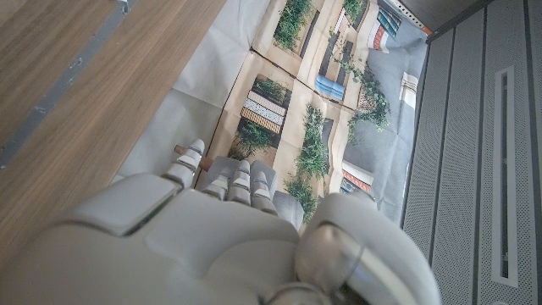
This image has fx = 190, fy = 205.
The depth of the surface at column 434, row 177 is 52.7in.
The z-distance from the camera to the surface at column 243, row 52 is 24.1in.
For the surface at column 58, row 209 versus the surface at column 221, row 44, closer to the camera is the surface at column 58, row 209.
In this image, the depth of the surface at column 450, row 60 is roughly 66.4in.
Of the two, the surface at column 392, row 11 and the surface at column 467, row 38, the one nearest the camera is the surface at column 392, row 11.
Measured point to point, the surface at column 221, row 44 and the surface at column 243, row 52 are 2.8in apart.
